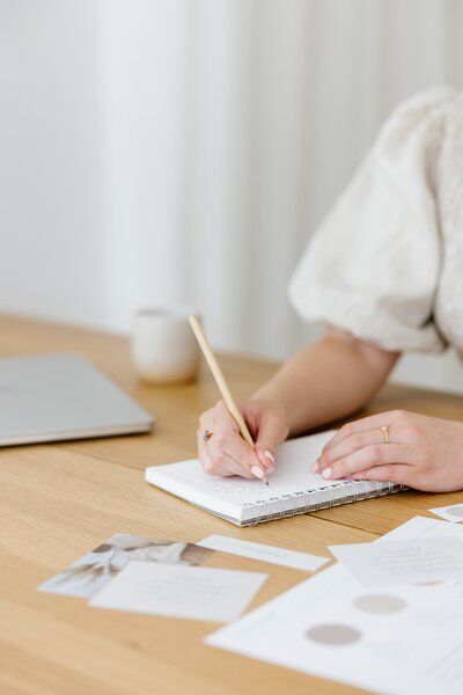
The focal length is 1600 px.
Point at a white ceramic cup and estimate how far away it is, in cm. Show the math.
Pixel: (164, 346)
Endpoints: (152, 309), (176, 382)
Apparent size = √((176 - 152)² + (382 - 309)²) = 77 px
Real size ≈ 9.0 cm
Depth = focal length · real size / apparent size = 1600 · 9.0 / 77 = 187.0 cm
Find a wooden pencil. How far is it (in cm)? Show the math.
Pixel: (222, 382)
Endpoints: (191, 315), (267, 484)
Apparent size = √((267 - 191)² + (484 - 315)²) = 185 px
Real size ≈ 16.4 cm
Depth = focal length · real size / apparent size = 1600 · 16.4 / 185 = 141.8 cm
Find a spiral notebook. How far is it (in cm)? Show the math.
Pixel: (261, 496)
Endpoints: (152, 484), (402, 487)
Apparent size = √((402 - 152)² + (487 - 484)²) = 250 px
Real size ≈ 21.8 cm
Depth = focal length · real size / apparent size = 1600 · 21.8 / 250 = 139.5 cm
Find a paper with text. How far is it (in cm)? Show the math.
Pixel: (179, 591)
Endpoints: (101, 591), (256, 591)
Apparent size = 256 - 101 = 155 px
Real size ≈ 11.7 cm
Depth = focal length · real size / apparent size = 1600 · 11.7 / 155 = 120.8 cm
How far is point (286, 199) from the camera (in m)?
2.515
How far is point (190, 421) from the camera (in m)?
1.682
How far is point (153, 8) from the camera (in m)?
2.494
